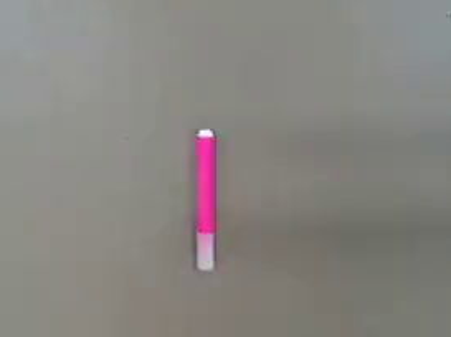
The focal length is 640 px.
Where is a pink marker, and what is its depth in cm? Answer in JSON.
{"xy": [205, 139], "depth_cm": 59.7}
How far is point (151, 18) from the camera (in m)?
0.59
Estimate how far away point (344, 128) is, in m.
0.60
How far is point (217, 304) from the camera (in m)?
0.62
